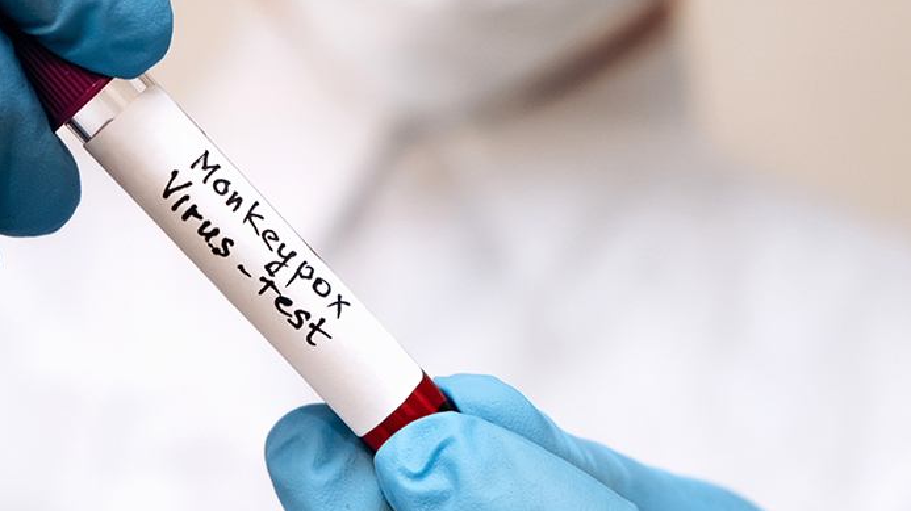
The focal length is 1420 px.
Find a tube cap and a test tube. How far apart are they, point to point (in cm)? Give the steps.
Tube cap: pixel (55, 79), depth ≈ 20.1 cm
Test tube: pixel (238, 243), depth ≈ 19.3 cm
Difference in the image plane ≈ 3.5 cm
Depth difference = 20.1 - 19.3 = 0.8 cm
Total distance = √(difference in the image plane² + depth difference²) = √(3.5² + 0.8²) = 3.6 cm
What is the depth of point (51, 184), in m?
0.21
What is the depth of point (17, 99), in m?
0.20
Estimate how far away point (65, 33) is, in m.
0.20
